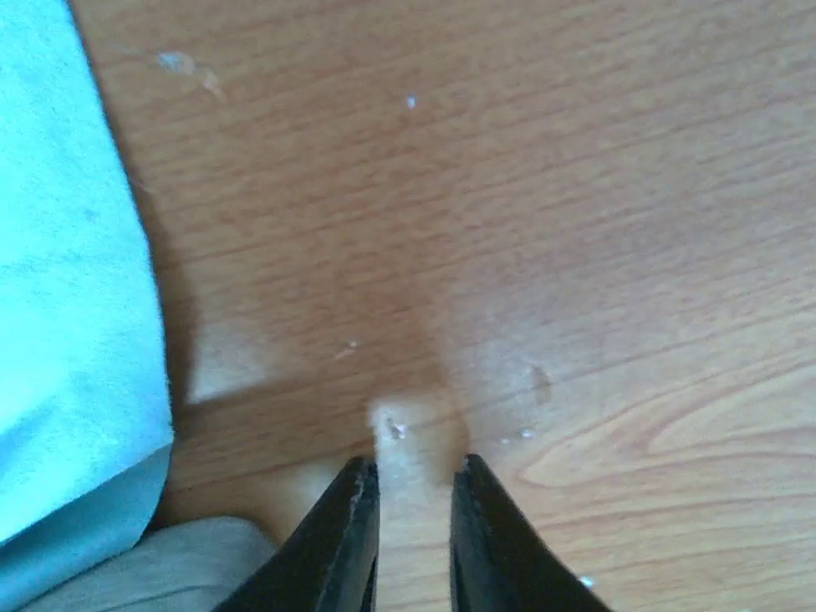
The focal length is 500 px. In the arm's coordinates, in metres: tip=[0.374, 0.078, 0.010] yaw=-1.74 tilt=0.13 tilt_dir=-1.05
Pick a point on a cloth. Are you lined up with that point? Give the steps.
Cloth: at (64, 281)
Going straight down, the gripper lands at: (414, 469)
Offset right in the image ~ -0.050 m
Offset up in the image ~ 0.043 m
Image right, in the arm's axes = (cos(yaw), sin(yaw)) = (cos(-1.74), sin(-1.74)) = (-0.168, -0.986)
Image up, in the arm's axes = (-sin(yaw), cos(yaw)) = (0.986, -0.168)
Move = offset right * image right + offset up * image up = -0.050 * (-0.168, -0.986) + 0.043 * (0.986, -0.168) = (0.051, 0.042) m
New position = tip + move = (0.374, 0.078) + (0.051, 0.042) = (0.425, 0.120) m
Distance to move = sqrt(0.051**2 + 0.042**2) = 0.066 m
Lined up (within 0.02 m)? 0.066 >= 0.02, so no
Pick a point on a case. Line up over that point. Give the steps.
Case: at (166, 574)
Going straight down, the gripper lands at: (414, 469)
Offset right in the image ~ -0.042 m
Offset up in the image ~ -0.003 m
Image right, in the arm's axes = (cos(yaw), sin(yaw)) = (cos(-1.74), sin(-1.74)) = (-0.168, -0.986)
Image up, in the arm's axes = (-sin(yaw), cos(yaw)) = (0.986, -0.168)
Move = offset right * image right + offset up * image up = -0.042 * (-0.168, -0.986) + (-0.003) * (0.986, -0.168) = (0.004, 0.042) m
New position = tip + move = (0.374, 0.078) + (0.004, 0.042) = (0.378, 0.120) m
Distance to move = sqrt(0.004**2 + 0.042**2) = 0.042 m
Lined up already (within 0.02 m)? 0.042 >= 0.02, so no
